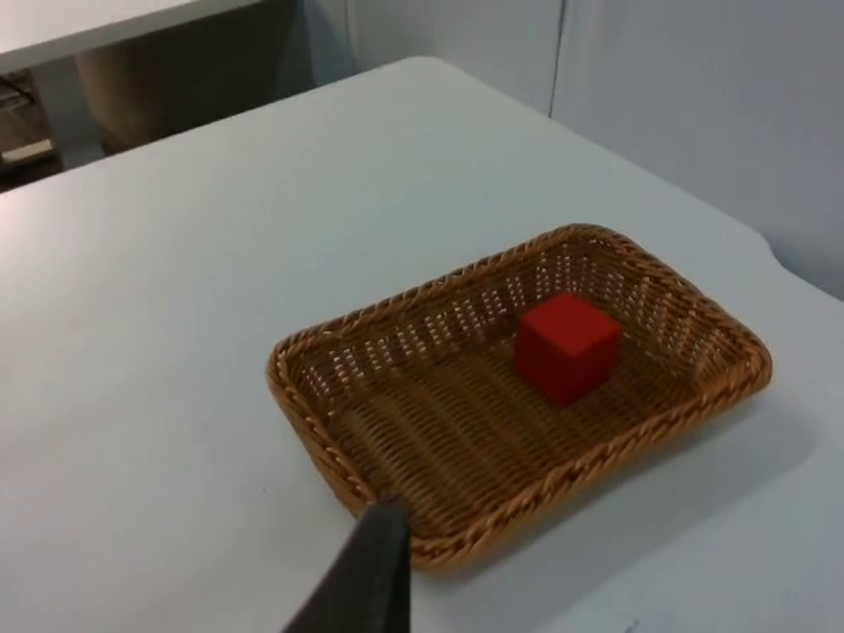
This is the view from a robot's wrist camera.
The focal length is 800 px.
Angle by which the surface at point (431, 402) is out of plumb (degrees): 90
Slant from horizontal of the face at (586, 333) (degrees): 1
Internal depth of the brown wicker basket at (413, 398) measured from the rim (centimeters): 5
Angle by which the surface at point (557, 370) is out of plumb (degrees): 0
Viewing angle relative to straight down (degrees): 48
